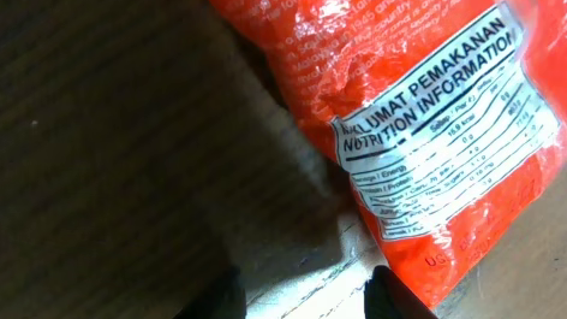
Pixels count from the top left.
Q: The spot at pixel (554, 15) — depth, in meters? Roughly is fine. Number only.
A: 0.08
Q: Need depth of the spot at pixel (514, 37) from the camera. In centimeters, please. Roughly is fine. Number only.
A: 7
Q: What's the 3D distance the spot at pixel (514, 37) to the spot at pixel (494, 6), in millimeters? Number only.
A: 8
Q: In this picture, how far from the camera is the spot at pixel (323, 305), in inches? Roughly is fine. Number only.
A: 4
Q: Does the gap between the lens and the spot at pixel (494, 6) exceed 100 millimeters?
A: No
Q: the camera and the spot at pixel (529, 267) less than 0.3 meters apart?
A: Yes
